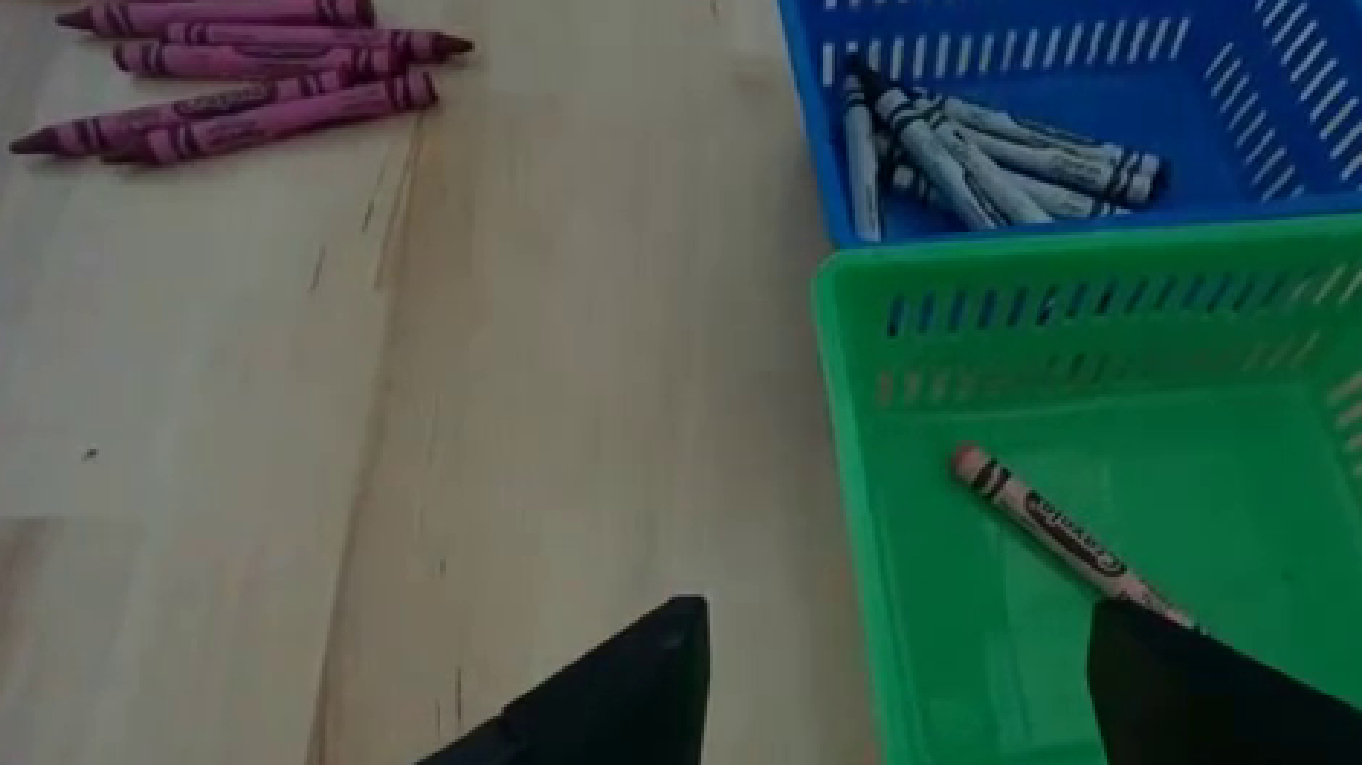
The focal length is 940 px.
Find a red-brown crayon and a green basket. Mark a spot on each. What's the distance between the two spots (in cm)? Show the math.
Red-brown crayon: at (201, 140), depth ≈ 26.4 cm
Green basket: at (1264, 389), depth ≈ 24.9 cm
Difference in the image plane ≈ 30.3 cm
Depth difference = 26.4 - 24.9 = 1.5 cm
Straight-line distance = sqrt(difference in the image plane^2 + depth difference^2) = sqrt(30.3^2 + 1.5^2) = 30.3 cm
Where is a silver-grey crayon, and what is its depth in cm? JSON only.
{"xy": [859, 126], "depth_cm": 26.3}
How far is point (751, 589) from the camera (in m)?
0.223
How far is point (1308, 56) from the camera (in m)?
0.254
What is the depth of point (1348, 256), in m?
0.213
